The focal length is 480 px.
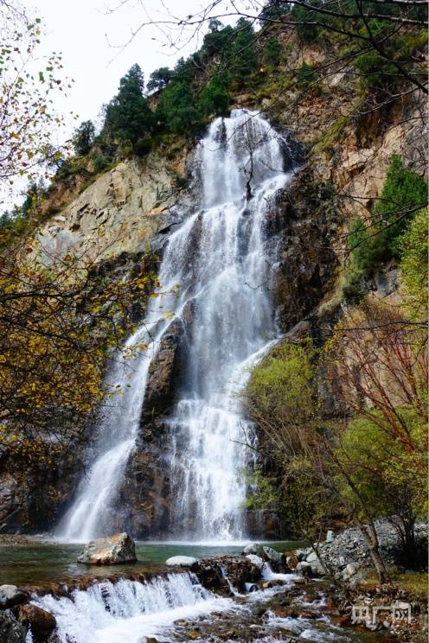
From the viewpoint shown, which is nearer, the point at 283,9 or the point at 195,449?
the point at 283,9

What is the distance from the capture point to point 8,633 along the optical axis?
7359 mm

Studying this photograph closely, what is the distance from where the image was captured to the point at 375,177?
27859 millimetres

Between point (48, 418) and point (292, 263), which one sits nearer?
point (48, 418)

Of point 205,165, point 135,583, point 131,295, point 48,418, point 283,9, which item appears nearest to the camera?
point 283,9

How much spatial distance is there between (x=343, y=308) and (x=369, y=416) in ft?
46.7

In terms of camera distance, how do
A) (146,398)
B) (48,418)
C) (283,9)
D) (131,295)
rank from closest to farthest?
(283,9) < (131,295) < (48,418) < (146,398)

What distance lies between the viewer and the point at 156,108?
157ft

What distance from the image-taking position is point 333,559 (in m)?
14.5

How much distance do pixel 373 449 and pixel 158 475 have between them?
40.9 ft

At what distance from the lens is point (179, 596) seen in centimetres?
1085

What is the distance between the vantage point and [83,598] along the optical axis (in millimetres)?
9430

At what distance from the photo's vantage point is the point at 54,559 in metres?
14.1

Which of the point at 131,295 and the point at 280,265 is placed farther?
the point at 280,265

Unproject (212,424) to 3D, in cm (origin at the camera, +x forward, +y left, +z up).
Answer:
(2370, 11, -513)

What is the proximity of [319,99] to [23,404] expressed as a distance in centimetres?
3673

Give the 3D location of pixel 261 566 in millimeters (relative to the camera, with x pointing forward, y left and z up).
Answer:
(13148, -1297, -6745)

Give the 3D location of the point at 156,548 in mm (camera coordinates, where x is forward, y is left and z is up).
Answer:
(17281, 2111, -8208)

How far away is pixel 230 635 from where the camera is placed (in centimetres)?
882

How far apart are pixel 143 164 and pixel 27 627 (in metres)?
40.6

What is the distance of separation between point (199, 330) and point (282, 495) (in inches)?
494

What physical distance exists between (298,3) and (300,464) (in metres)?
11.1

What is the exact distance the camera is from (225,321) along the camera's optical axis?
29031 millimetres
